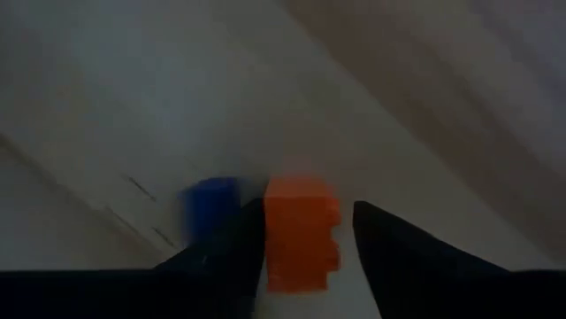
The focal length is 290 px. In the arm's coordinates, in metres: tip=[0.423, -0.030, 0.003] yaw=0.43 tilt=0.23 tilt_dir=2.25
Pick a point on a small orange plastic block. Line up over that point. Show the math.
Small orange plastic block: pixel (302, 232)
Going straight down, the gripper lands at: (313, 210)
Gap right in the image: about -0.005 m
Gap up in the image: about 0.002 m
Image right, in the arm's axes = (cos(yaw), sin(yaw)) = (cos(0.43), sin(0.43)) = (0.909, 0.417)
Image up, in the arm's axes = (-sin(yaw), cos(yaw)) = (-0.417, 0.909)
Move = gap right * image right + gap up * image up = -0.005 * (0.909, 0.417) + 0.002 * (-0.417, 0.909) = (-0.005, 0.000) m
Target = tip + move = (0.423, -0.030) + (-0.005, 0.000) = (0.418, -0.030) m
Distance to move = sqrt((-0.005)^2 + 0.000^2) = 0.005 m
Lined up before moving (within 0.02 m)? 0.005 < 0.02, so yes
